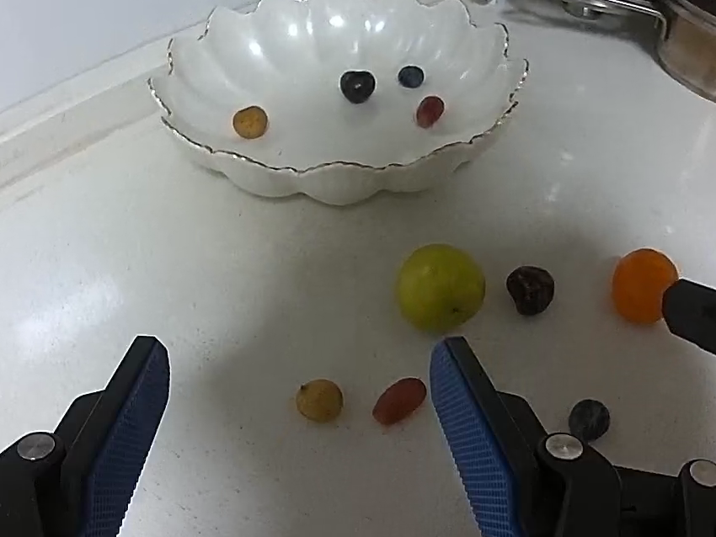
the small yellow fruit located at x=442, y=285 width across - 1.9 in
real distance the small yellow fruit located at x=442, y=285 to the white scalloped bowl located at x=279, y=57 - 11.7 in
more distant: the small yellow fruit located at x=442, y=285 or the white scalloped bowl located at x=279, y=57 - The white scalloped bowl
